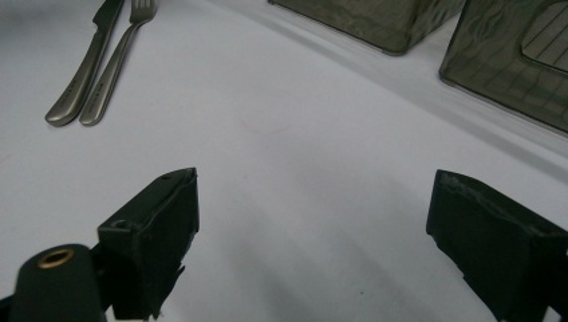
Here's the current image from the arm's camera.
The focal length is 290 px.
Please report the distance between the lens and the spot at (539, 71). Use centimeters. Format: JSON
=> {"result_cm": 14.8}
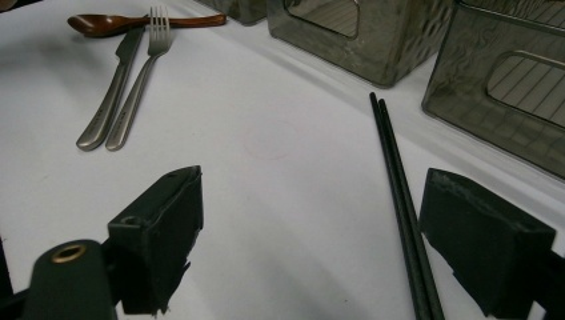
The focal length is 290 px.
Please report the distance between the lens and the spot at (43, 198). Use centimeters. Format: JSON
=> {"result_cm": 19.4}
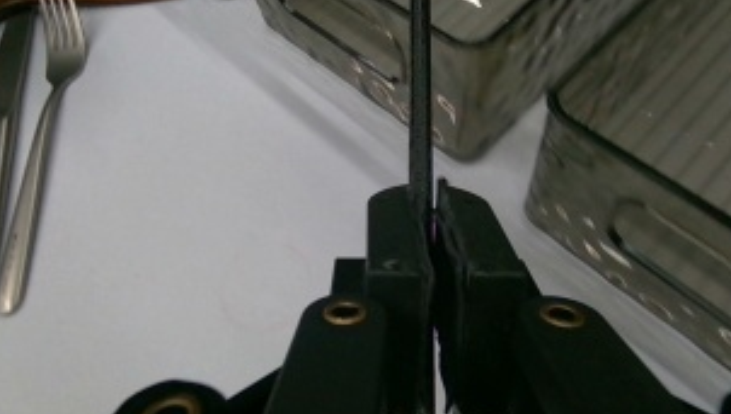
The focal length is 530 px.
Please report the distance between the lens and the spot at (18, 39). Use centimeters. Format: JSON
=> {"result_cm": 31.1}
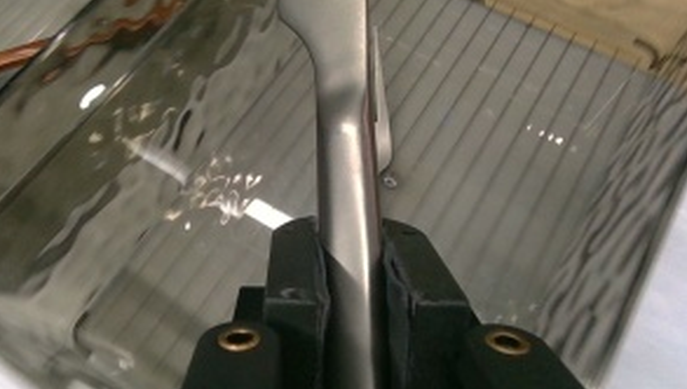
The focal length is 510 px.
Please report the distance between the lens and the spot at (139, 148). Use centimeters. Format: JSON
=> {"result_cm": 18.1}
